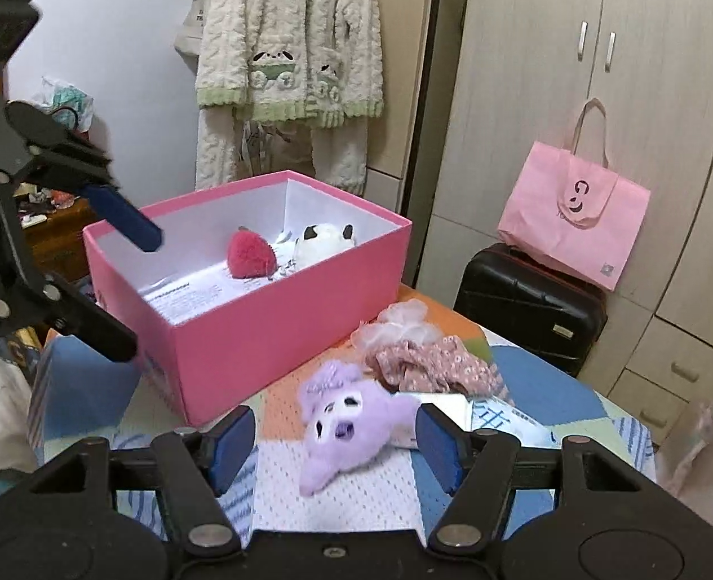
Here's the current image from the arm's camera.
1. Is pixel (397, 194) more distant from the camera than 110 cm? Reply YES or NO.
YES
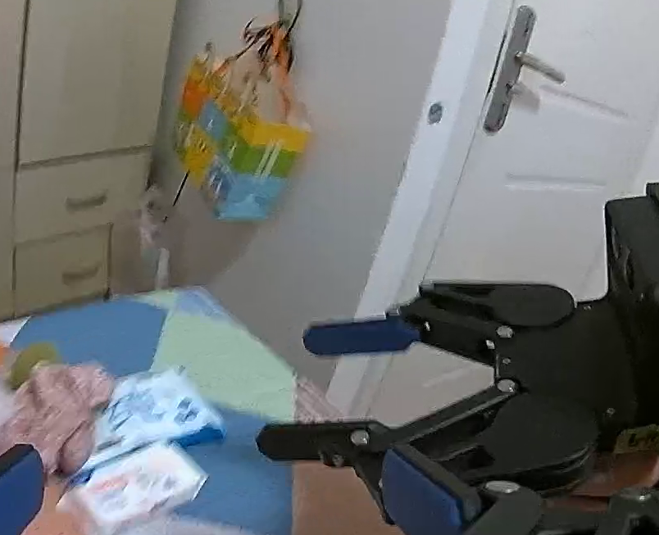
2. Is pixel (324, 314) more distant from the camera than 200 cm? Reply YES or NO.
NO
